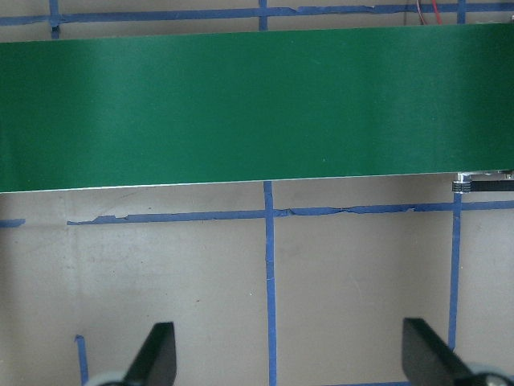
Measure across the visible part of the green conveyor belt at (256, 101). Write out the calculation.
Real span ≈ 14.8 cm
Edge pixels: (253, 33), (260, 180)
Span in the image = √((260 - 253)² + (180 - 33)²) = 147 px
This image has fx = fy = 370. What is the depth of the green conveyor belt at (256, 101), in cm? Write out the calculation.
Depth = focal length · real span / span in the image = 370 · 14.8 / 147 = 37.3 cm
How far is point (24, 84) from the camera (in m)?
0.378
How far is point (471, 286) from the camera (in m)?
0.486
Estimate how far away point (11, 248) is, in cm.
46.6
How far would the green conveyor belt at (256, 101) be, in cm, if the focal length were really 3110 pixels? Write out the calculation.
Depth = focal length · real span / span in the image = 3110 · 14.8 / 147 = 313.1 cm
